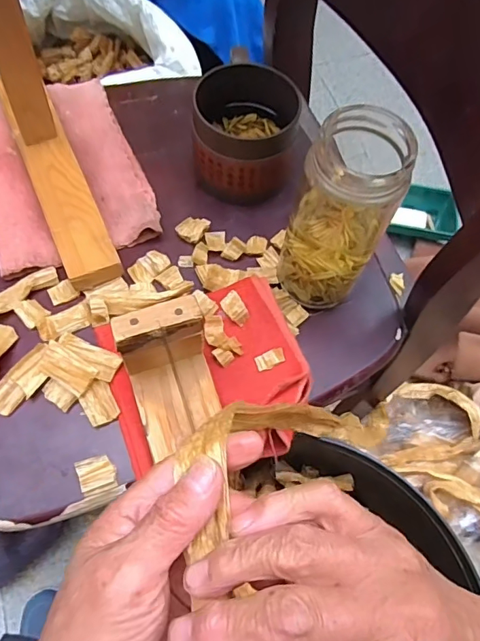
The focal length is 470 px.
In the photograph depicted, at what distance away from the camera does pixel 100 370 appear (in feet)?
1.205

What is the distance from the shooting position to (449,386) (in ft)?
2.342

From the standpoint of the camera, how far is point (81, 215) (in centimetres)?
42.2

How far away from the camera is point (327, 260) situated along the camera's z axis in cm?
37.1

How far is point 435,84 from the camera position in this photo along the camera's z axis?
0.364 meters

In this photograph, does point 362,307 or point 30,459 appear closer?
point 30,459

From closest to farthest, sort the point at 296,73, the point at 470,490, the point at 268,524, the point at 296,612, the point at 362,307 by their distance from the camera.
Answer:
the point at 296,612 < the point at 268,524 < the point at 362,307 < the point at 296,73 < the point at 470,490

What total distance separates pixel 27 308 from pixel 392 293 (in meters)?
0.321

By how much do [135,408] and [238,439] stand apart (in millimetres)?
143

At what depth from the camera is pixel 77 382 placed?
0.360 meters

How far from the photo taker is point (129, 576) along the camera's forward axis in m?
0.181

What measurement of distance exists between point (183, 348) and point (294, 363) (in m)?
0.093

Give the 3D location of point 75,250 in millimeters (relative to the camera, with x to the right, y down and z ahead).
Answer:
(-141, -59, 403)

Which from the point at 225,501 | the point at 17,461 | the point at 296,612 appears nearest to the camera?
the point at 296,612

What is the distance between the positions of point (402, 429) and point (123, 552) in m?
0.585

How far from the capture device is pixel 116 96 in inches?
20.76

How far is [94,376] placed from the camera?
0.364 m

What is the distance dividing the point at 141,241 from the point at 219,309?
0.106 metres

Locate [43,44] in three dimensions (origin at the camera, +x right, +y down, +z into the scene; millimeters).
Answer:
(-309, -429, 769)

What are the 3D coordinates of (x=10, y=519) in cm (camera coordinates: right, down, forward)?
(-16.6, 14.4, 32.6)

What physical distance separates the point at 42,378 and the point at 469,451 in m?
0.603

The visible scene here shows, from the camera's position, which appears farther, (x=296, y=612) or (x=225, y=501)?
(x=225, y=501)

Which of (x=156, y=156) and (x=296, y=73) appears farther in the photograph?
(x=296, y=73)
